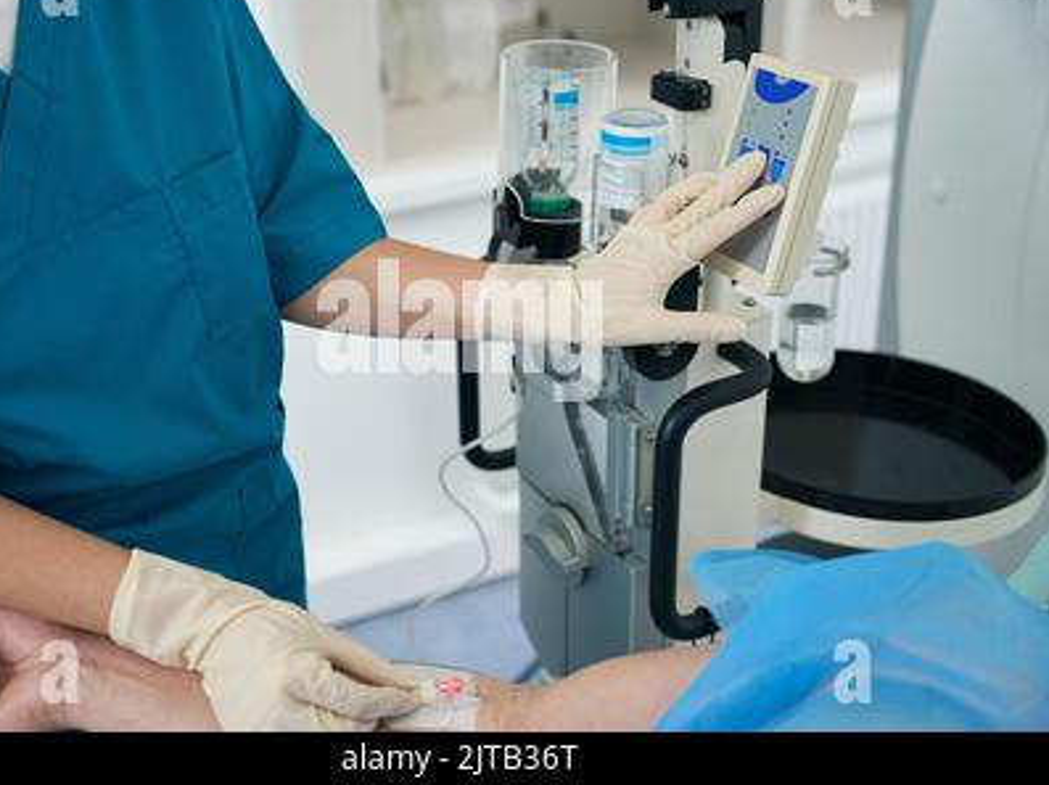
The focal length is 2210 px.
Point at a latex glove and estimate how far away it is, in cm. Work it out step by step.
Position in the image: (254, 654)
Edges: (117, 590), (402, 714)
Span in the image = sqrt((402 - 117)^2 + (714 - 590)^2) = 311 px
Physical span: about 20.2 cm
Distance from the camera = focal length * physical span / span in the image = 2210 * 20.2 / 311 = 143.5 cm
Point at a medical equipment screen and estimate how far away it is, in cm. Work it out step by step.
Position in the image: (780, 146)
Edges: (751, 268), (783, 77)
Span in the image = sqrt((783 - 751)^2 + (268 - 77)^2) = 194 px
Physical span: about 13.7 cm
Distance from the camera = focal length * physical span / span in the image = 2210 * 13.7 / 194 = 156.1 cm
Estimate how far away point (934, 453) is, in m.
1.970
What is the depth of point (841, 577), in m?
1.393
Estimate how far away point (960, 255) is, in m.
2.105
